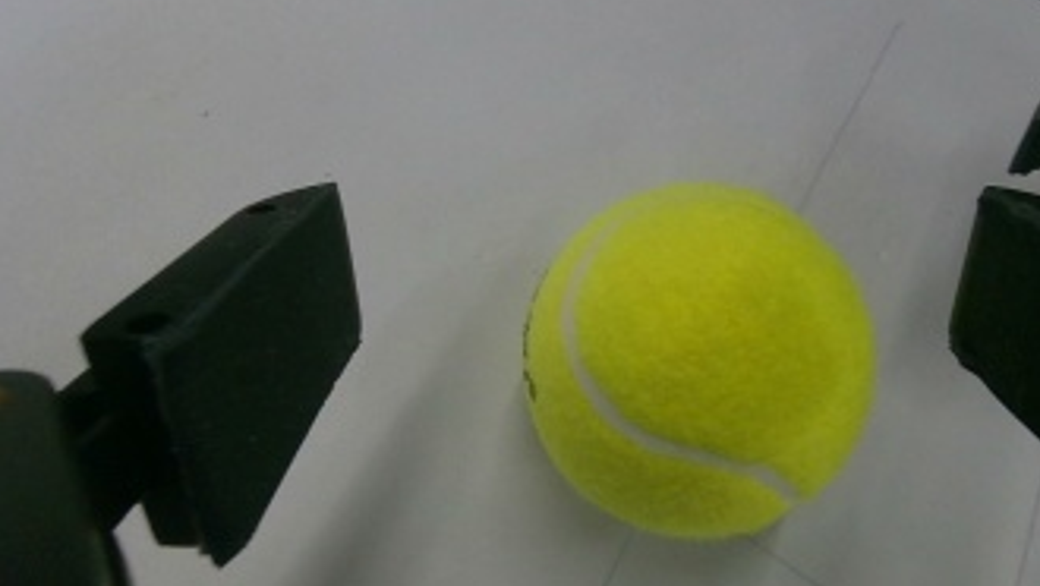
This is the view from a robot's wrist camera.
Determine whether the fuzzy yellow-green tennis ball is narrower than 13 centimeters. yes
